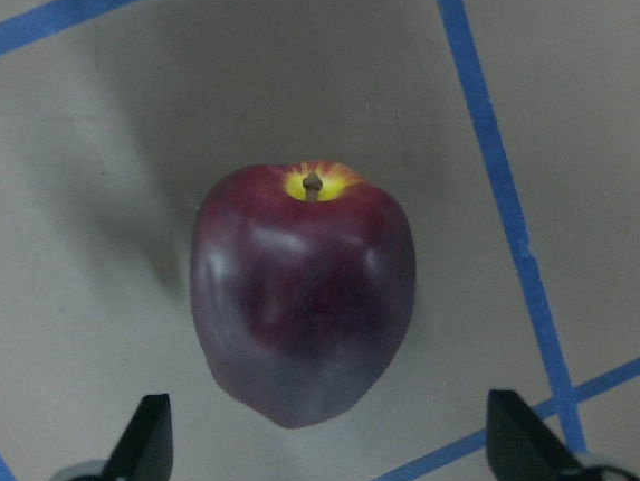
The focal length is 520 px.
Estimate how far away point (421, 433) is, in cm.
24.1
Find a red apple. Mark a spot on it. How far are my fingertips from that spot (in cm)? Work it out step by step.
Where the fingertips would meet: at (325, 404), depth ≈ 16.0 cm
Red apple: at (303, 255), depth ≈ 14.7 cm
Ahead = object depth − fingertip depth = 14.7 − 16.0 = -1.3 cm
Right of the fingertips ≈ -0.7 cm
Down from the fingertips ≈ -4.7 cm
Total distance = √(ahead² + right² + down²) = √((-1.3)² + (-0.7)² + (-4.7)²) = 4.9 cm
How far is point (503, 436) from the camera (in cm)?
13.4
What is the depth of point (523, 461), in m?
0.122
